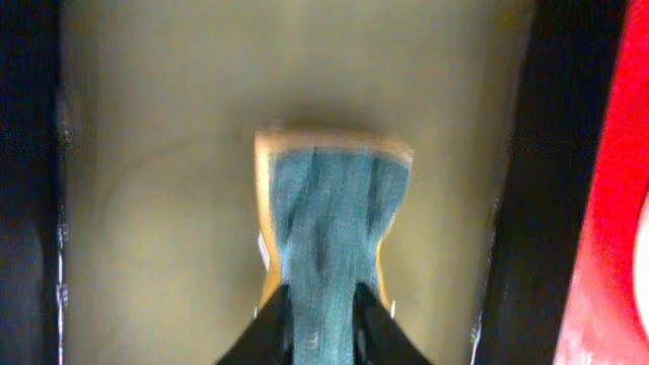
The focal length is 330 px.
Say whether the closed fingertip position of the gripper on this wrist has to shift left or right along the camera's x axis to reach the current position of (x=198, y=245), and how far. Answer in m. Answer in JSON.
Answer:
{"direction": "left", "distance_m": 0.051}

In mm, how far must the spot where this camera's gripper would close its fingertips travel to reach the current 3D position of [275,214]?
30

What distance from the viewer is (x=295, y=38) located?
4.96 inches

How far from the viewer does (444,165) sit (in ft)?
0.460

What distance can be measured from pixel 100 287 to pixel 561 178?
0.592 feet

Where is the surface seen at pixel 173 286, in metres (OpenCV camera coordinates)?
(-0.062, 0.042, 0.134)

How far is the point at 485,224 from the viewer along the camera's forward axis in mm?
146

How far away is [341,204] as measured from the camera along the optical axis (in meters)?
0.104

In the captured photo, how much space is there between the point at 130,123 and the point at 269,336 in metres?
0.098

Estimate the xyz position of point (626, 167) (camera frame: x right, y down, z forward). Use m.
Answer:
(0.141, -0.007, 0.153)

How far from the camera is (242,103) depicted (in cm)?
12.7

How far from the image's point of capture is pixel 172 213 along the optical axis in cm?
13.0

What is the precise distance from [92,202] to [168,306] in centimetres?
5.1

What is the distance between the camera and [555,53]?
4.85 inches

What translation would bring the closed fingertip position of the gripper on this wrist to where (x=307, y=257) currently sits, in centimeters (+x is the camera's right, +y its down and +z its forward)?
(-0.5, -1.0, 1.0)

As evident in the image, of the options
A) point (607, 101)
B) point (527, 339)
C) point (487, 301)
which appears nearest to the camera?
point (607, 101)

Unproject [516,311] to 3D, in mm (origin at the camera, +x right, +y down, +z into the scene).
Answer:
(78, 53, 133)

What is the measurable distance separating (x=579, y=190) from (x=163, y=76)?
15.3 centimetres

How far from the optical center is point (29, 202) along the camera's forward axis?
0.108m

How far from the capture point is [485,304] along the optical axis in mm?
150

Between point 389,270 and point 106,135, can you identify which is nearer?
point 106,135

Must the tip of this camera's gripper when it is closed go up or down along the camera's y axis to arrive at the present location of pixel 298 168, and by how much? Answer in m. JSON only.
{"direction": "up", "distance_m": 0.038}

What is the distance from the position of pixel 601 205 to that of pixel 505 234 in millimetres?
56

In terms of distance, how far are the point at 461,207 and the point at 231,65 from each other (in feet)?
0.367

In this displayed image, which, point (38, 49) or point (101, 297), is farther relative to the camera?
point (101, 297)

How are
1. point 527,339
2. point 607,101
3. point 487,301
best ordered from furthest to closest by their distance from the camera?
1. point 487,301
2. point 527,339
3. point 607,101
